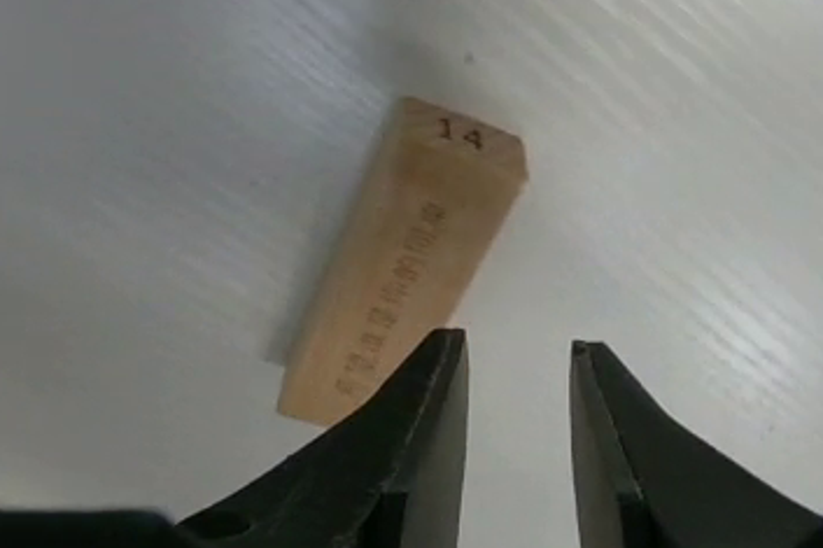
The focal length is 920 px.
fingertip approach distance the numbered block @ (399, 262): 2.6 centimeters
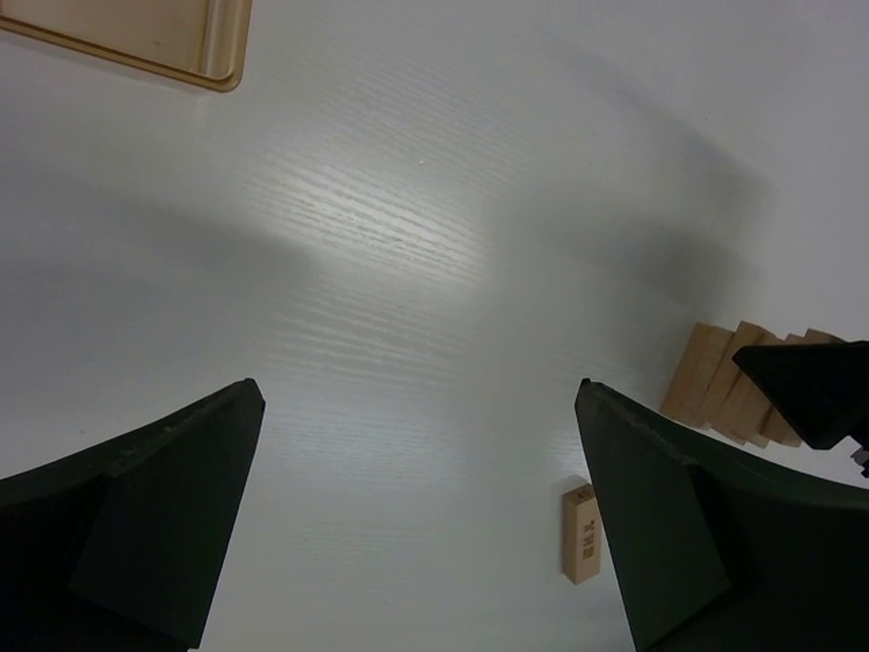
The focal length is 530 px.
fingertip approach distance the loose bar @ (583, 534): 4.9 centimeters
